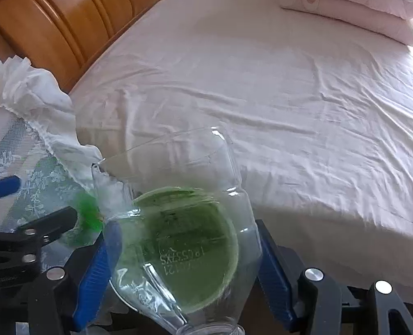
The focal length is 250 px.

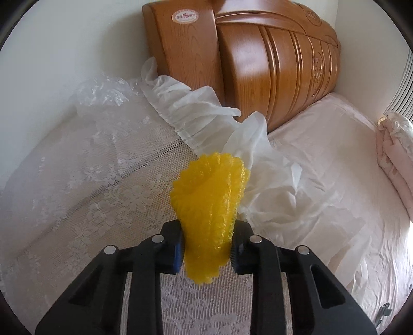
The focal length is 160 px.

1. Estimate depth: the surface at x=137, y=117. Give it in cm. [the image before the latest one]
Maybe 65.7 cm.
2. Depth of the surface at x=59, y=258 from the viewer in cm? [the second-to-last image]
Maybe 40.4 cm.
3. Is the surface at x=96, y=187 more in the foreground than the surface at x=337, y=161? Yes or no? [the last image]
Yes.
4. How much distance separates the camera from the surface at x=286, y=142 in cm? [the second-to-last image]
About 57.0 cm from the camera.
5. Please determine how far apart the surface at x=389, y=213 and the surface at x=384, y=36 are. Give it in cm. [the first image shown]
82.5 cm or so.
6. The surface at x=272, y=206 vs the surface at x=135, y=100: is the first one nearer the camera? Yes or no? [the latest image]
Yes.
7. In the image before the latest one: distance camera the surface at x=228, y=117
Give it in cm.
Approximately 62.5 cm.
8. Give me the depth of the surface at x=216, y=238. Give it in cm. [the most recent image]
Somewhere near 8.5 cm.
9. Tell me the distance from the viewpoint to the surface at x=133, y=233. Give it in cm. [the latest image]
Somewhere near 13.4 cm.
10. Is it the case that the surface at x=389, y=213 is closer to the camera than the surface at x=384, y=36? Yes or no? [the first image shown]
Yes.
